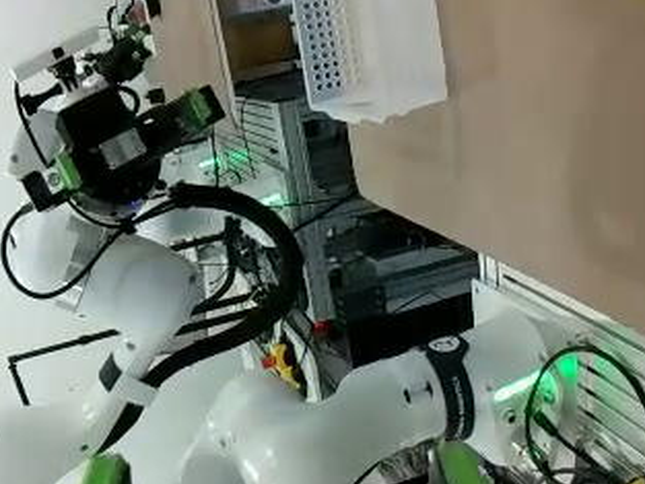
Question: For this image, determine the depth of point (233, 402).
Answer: roughly 0.829 metres

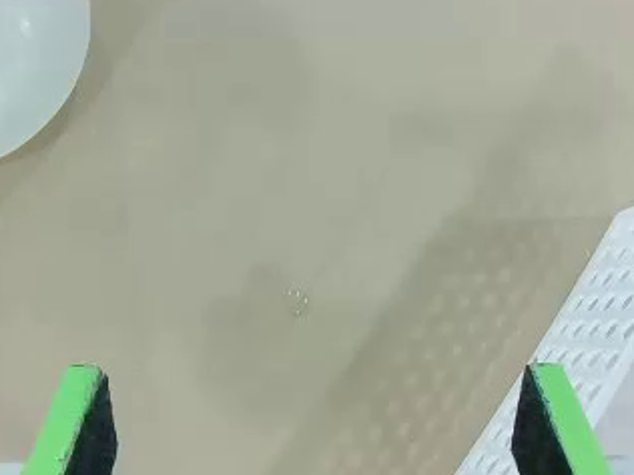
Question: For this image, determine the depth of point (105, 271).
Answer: roughly 0.253 metres

